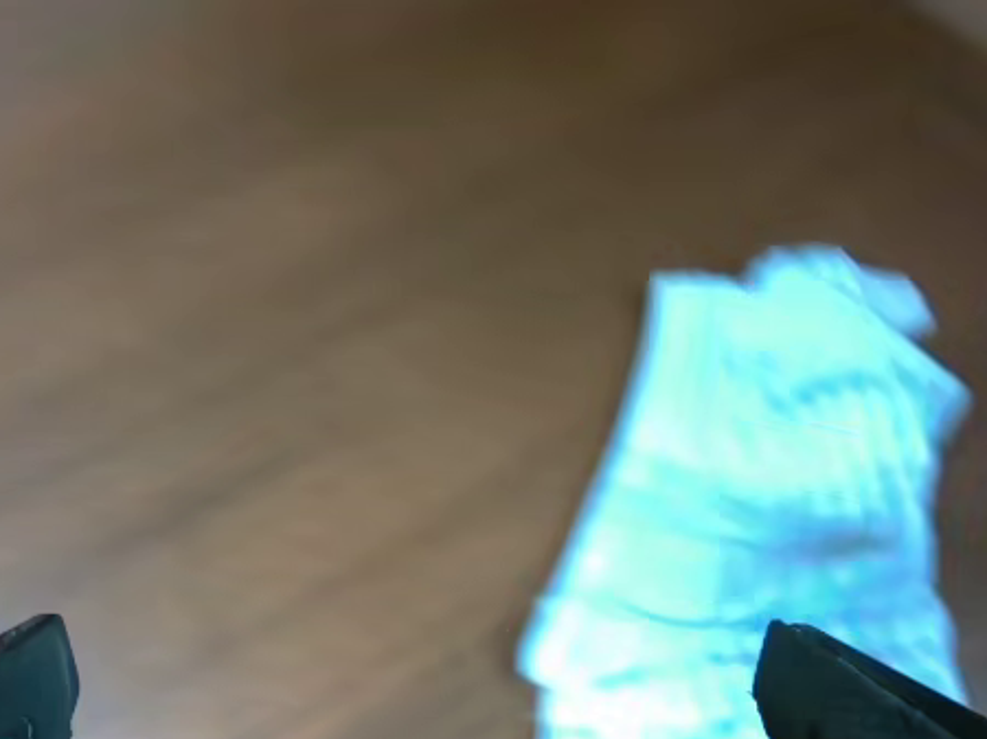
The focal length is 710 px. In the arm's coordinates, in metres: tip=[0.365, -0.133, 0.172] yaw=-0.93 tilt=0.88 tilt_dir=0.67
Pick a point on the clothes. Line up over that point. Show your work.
Clothes: at (768, 516)
Where the gripper would land: (452, 705)
Gap right in the image ≈ 0.126 m
Gap up in the image ≈ 0.070 m
Image right, in the arm's axes = (cos(yaw), sin(yaw)) = (cos(-0.93), sin(-0.93)) = (0.598, -0.802)
Image up, in the arm's axes = (-sin(yaw), cos(yaw)) = (0.802, 0.598)
Move = gap right × image right + gap up × image up = 0.126 × (0.598, -0.802) + 0.070 × (0.802, 0.598) = (0.131, -0.059) m
Goal = tip + move = (0.365, -0.133) + (0.131, -0.059) = (0.496, -0.192) m
Length of the move = √(0.131² + (-0.059)²) = 0.144 m
Lined up before the move (within 0.02 m)? 0.144 ≥ 0.02, so no
